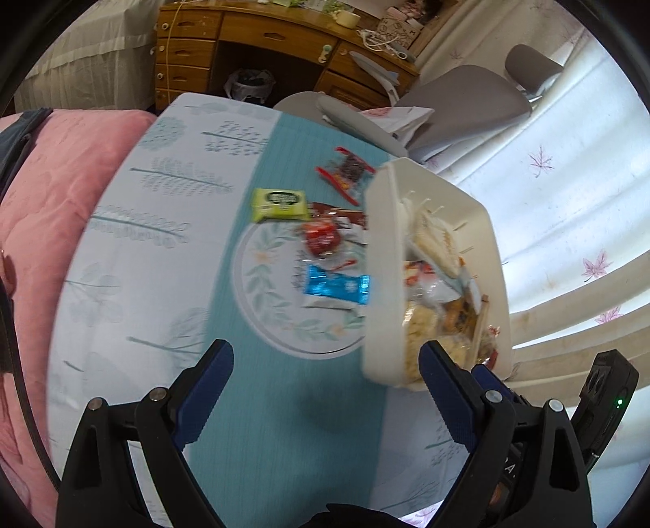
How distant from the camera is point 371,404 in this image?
0.939ft

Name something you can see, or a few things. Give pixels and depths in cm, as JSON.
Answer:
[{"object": "green packet", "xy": [280, 204], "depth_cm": 31.1}]

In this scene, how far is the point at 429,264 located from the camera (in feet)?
1.021

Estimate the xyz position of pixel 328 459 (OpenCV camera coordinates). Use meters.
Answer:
(0.007, 0.221, 0.241)

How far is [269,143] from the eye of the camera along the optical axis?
36.1cm

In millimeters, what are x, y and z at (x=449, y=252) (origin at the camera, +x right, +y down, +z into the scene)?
(200, -36, 358)

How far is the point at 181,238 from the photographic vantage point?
264 millimetres

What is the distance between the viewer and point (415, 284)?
29.0 cm

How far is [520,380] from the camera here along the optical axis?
29.5cm

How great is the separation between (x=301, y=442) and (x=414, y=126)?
0.738 meters

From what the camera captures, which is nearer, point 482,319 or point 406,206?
point 482,319

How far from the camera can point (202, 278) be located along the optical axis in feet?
0.855

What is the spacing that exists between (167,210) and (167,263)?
0.072 m

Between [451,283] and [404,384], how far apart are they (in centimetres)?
18.9

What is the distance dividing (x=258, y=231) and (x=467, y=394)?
11.30 inches

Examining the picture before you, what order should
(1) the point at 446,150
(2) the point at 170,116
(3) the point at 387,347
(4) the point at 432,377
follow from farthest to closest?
(1) the point at 446,150 > (2) the point at 170,116 > (3) the point at 387,347 > (4) the point at 432,377

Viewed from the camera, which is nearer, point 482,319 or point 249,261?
point 249,261

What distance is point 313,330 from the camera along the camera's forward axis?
29.2cm
